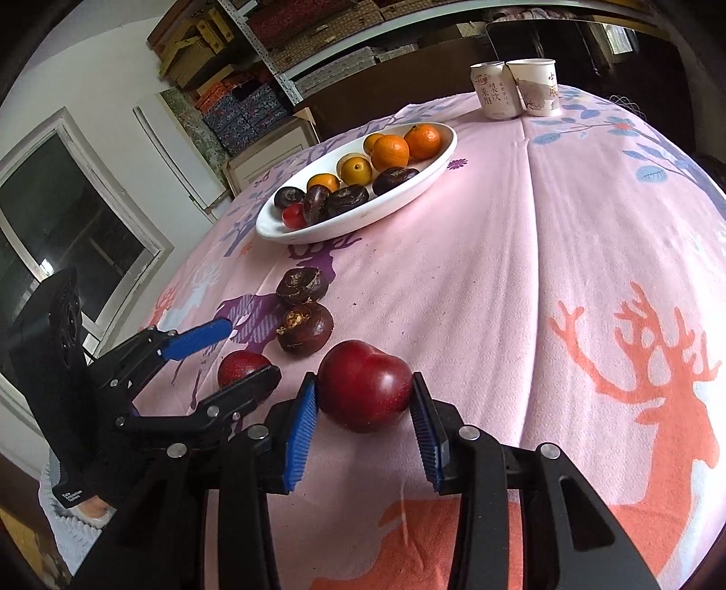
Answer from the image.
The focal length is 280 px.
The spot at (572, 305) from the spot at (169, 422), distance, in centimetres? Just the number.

21.6

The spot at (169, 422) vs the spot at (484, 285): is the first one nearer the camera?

Yes.

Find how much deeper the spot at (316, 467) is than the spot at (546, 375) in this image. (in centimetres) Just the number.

2.3

